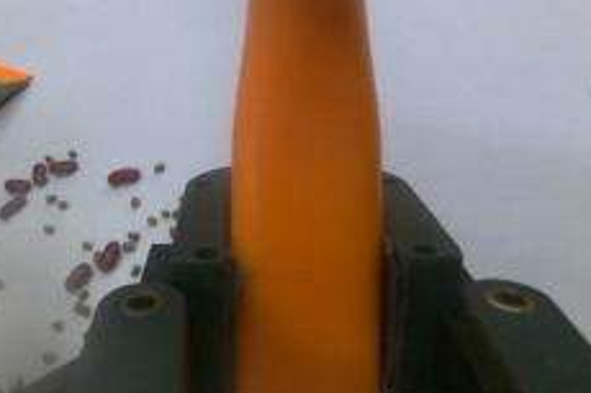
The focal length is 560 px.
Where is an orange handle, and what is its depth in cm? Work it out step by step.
Position in the image: (307, 145)
Edges: (232, 179), (379, 179)
Apparent size = 379 - 232 = 147 px
Real size ≈ 2.1 cm
Distance from the camera = focal length × real size / apparent size = 560 × 2.1 / 147 = 8.0 cm
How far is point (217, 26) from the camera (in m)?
0.364
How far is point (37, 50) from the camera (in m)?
0.393
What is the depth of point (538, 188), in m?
0.244
